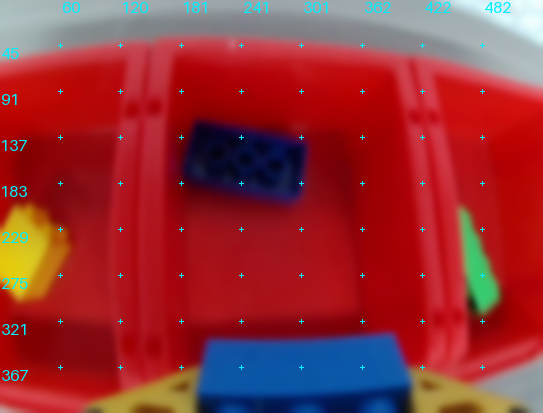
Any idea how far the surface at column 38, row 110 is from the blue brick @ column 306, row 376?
192 mm
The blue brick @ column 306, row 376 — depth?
70 mm
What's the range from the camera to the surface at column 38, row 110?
170 mm
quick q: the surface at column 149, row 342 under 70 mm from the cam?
no
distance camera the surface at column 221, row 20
236 mm
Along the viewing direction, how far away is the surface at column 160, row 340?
120 mm
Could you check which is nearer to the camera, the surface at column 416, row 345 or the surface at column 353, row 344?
the surface at column 353, row 344
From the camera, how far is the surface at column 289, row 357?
76 mm
